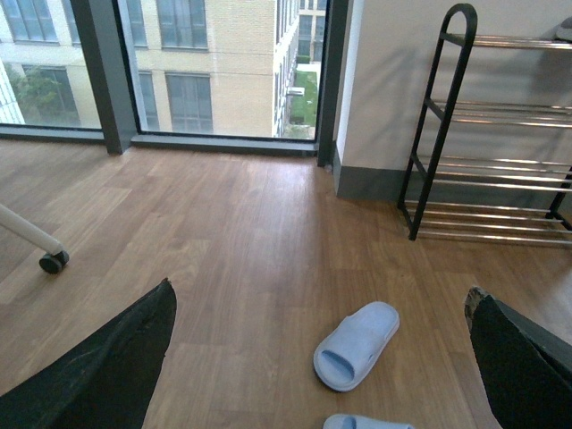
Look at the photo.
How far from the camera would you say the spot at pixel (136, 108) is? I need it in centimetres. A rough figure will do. 167 cm.
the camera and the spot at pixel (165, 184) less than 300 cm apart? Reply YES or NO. YES.
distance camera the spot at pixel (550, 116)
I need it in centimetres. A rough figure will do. Roughly 100 cm.
